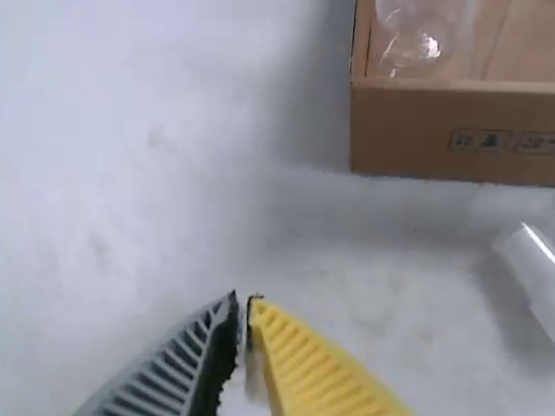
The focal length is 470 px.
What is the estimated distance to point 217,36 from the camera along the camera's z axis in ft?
0.79

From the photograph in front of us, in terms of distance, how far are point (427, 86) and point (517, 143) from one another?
3.9 centimetres

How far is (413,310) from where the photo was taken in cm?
16.4

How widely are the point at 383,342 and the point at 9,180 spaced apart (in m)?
0.18

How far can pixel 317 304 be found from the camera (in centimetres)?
17.0

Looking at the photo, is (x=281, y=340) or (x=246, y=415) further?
(x=246, y=415)

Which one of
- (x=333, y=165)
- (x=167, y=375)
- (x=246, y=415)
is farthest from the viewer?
(x=333, y=165)

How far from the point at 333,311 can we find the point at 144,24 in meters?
0.18

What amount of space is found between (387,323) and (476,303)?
0.03 meters

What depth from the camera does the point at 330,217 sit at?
185 mm

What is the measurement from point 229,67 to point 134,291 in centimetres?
11.5

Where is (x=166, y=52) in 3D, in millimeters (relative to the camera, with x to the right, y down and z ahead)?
(-56, -79, 242)

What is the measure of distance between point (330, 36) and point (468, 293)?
13.4cm

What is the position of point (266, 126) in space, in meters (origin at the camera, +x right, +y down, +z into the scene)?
(-0.005, -0.036, 0.210)

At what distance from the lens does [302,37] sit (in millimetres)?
231

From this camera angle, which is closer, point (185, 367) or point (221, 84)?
point (185, 367)

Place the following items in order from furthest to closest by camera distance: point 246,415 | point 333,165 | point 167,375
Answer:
point 333,165
point 246,415
point 167,375

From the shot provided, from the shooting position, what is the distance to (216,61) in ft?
0.77

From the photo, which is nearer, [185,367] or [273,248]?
[185,367]

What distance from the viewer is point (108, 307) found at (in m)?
0.18

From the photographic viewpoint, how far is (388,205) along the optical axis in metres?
0.18

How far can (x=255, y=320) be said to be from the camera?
123 mm

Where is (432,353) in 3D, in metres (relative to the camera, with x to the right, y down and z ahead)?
(0.051, 0.048, 0.157)
